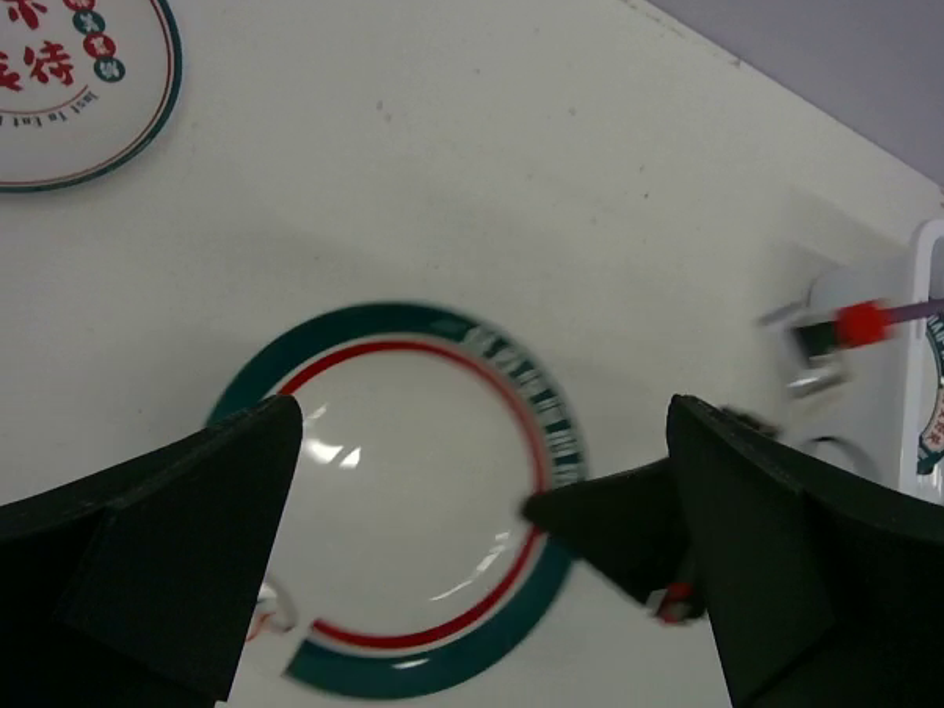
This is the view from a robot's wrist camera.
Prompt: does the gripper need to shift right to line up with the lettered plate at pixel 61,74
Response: No.

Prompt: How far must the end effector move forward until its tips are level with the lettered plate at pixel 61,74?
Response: Roughly 30.2 cm.

